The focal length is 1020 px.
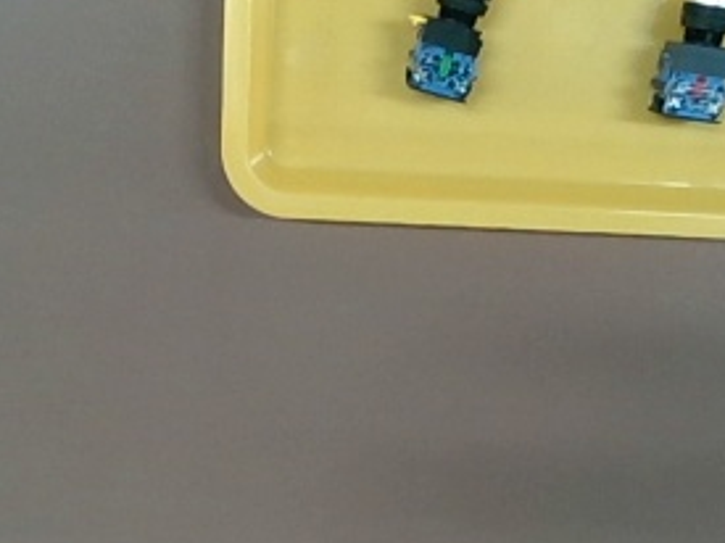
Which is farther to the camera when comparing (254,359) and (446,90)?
(254,359)

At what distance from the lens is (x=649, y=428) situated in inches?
24.95

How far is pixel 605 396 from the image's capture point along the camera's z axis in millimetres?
627

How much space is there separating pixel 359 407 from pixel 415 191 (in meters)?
0.138

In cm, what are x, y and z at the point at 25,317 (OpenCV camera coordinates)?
(-20.0, 2.7, 59.5)

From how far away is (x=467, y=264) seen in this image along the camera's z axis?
23.78 inches

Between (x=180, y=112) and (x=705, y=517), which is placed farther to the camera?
(x=705, y=517)

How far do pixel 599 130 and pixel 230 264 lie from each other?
0.226 metres

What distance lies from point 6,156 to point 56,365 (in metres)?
0.126

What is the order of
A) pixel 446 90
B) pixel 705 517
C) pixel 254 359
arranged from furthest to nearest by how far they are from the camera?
pixel 705 517
pixel 254 359
pixel 446 90

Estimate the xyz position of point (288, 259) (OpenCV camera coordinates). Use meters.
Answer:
(-0.044, -0.006, 0.597)

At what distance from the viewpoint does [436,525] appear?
2.099 feet

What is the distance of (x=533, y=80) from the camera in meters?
0.584

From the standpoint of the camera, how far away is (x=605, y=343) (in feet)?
2.033

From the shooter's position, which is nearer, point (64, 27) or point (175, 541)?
point (64, 27)

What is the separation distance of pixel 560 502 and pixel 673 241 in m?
0.176

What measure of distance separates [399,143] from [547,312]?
0.441 ft

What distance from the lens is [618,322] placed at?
617mm

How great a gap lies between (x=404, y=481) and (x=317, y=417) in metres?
0.069

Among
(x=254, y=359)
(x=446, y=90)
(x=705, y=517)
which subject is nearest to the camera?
(x=446, y=90)

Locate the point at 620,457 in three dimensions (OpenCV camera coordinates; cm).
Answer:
(16.0, 11.6, 63.7)

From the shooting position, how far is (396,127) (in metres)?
0.585

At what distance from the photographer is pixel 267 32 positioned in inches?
22.00
